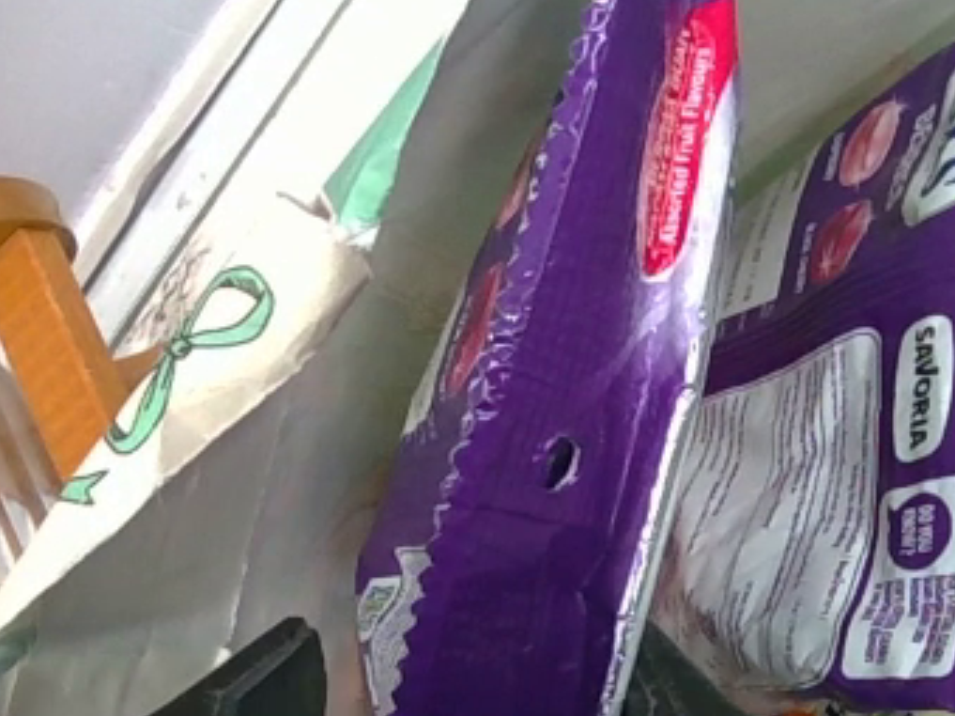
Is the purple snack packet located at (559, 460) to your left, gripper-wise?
No.
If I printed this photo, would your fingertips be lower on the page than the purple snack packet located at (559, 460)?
Yes.
